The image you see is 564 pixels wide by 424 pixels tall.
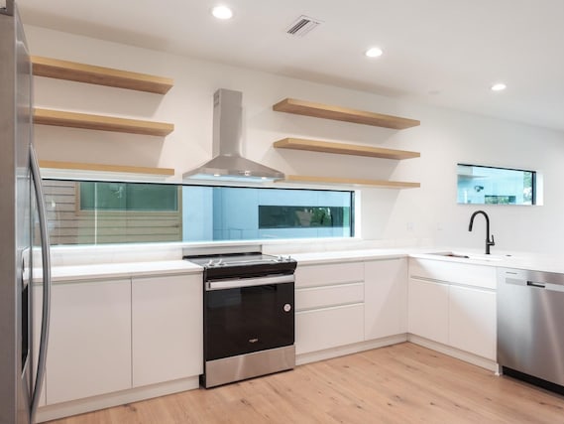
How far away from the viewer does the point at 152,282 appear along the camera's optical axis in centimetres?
276

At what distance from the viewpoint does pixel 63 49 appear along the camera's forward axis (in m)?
3.03

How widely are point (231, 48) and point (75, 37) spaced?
112 centimetres

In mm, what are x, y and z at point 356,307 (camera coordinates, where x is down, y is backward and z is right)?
(818, -3587, 640)

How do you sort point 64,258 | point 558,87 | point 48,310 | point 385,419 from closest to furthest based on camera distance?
1. point 48,310
2. point 385,419
3. point 64,258
4. point 558,87

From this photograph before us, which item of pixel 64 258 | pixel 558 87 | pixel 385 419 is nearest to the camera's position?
pixel 385 419

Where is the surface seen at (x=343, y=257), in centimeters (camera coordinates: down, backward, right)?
(39, -355, 52)

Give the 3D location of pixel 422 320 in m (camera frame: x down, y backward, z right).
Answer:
(0.97, -3.75, 1.27)

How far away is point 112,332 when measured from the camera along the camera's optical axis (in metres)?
2.63

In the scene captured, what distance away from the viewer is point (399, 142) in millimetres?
4657

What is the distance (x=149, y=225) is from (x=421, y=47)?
2575mm

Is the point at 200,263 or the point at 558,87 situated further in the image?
the point at 558,87

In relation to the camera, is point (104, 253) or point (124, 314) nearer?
point (124, 314)

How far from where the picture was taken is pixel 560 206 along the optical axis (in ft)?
20.4

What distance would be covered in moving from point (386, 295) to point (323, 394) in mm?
1250

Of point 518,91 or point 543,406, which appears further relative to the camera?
point 518,91

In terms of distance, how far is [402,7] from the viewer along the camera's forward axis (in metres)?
2.61

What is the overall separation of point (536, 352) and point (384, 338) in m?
1.29

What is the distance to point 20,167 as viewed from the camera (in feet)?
3.38

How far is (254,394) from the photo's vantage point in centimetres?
282

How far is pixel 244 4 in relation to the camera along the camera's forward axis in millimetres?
2617

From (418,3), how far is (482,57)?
118 centimetres

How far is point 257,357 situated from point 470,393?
1.49m
